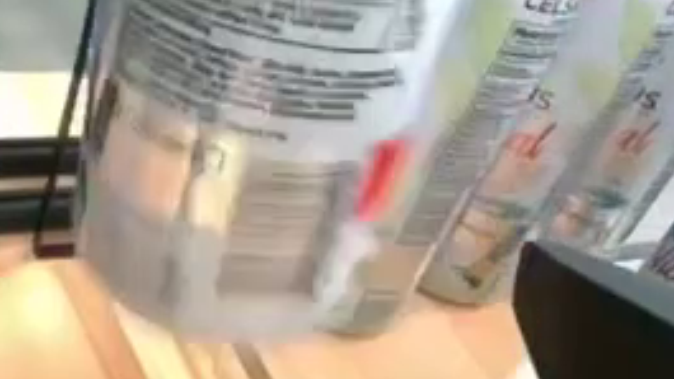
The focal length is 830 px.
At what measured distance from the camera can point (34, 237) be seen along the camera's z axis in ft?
1.63

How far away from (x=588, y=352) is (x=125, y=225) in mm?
78

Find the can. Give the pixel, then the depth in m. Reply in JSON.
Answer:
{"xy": [265, 75], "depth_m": 0.119}

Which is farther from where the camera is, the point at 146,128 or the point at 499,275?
the point at 499,275

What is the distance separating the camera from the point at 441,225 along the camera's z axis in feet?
0.97

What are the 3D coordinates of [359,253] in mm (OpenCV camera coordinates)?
(3, 11, 145)

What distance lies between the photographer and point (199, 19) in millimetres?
117

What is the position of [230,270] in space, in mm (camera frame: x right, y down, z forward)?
(-18, 14, 139)

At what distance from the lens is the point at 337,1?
0.11 meters

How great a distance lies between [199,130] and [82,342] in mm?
360

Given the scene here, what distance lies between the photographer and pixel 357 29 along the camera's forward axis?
0.384ft

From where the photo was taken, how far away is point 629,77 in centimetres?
30.2

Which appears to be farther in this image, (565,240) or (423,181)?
(565,240)

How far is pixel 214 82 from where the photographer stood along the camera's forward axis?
12.1 cm

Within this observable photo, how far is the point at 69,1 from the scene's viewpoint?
256.1 cm

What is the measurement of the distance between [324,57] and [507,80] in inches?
5.86

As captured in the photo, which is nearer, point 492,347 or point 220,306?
point 220,306
